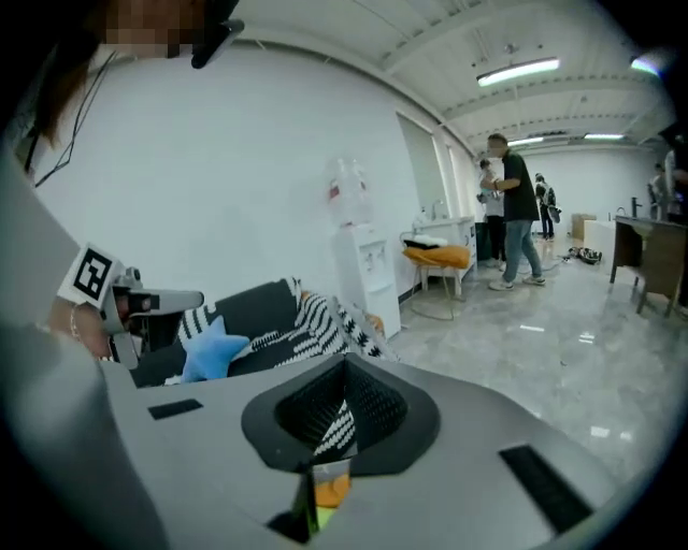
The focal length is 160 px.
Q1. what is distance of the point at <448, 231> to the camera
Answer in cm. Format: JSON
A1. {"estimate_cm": 141.8}

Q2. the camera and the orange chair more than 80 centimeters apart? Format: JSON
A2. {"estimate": true}

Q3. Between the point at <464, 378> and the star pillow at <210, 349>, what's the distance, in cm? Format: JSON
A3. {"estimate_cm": 121.2}

